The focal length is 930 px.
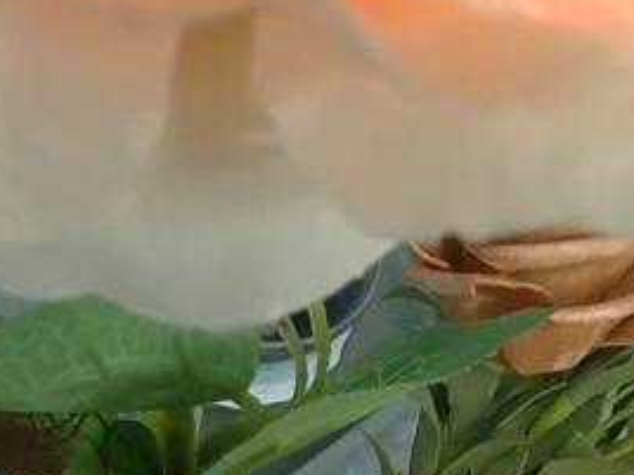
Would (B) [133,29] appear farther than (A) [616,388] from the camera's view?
No

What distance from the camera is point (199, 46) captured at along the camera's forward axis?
67 millimetres

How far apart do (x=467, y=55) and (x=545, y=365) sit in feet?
0.414

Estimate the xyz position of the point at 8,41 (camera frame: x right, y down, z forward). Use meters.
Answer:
(-0.022, -0.014, 0.066)

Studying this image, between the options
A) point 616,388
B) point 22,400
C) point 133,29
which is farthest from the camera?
point 616,388

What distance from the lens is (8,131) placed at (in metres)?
0.067

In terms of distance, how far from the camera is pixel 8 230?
0.070m

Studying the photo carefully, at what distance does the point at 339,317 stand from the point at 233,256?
378 mm

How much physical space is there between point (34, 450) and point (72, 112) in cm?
5.9

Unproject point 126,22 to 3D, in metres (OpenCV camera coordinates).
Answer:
(-0.013, -0.015, 0.066)

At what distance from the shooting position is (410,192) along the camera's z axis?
7.1cm

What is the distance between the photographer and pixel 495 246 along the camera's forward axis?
0.565ft

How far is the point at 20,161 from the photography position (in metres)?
0.068

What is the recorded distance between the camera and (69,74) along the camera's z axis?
0.218ft

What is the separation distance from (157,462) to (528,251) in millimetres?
83

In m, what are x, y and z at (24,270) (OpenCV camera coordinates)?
(-0.024, 0.003, 0.074)

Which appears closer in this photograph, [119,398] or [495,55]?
[495,55]

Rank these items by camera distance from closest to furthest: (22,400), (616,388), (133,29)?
(133,29) → (22,400) → (616,388)

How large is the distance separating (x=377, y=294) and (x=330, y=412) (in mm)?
367

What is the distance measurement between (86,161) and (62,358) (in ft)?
0.162

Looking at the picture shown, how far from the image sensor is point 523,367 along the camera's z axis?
7.25 inches

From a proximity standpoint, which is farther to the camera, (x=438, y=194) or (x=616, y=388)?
(x=616, y=388)

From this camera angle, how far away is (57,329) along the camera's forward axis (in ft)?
0.366
